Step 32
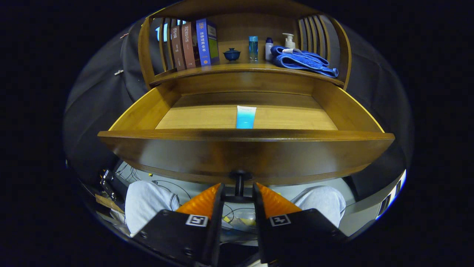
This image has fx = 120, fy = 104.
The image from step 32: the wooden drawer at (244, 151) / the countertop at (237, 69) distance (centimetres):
21.7
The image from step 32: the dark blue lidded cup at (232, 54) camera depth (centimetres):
37.1
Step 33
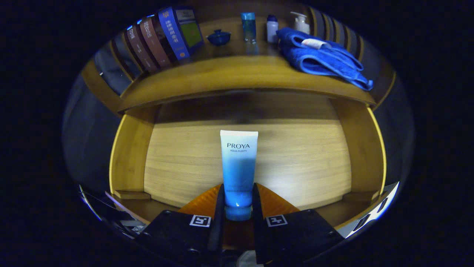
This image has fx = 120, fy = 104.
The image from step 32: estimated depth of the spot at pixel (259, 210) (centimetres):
7.8
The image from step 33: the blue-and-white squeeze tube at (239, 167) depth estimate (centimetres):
11.5
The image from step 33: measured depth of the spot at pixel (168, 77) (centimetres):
16.2
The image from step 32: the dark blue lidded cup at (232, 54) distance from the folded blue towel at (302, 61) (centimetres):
29.3
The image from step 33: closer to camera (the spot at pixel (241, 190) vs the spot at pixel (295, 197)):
spot at pixel (241, 190)
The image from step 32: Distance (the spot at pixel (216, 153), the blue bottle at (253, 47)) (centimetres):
52.6
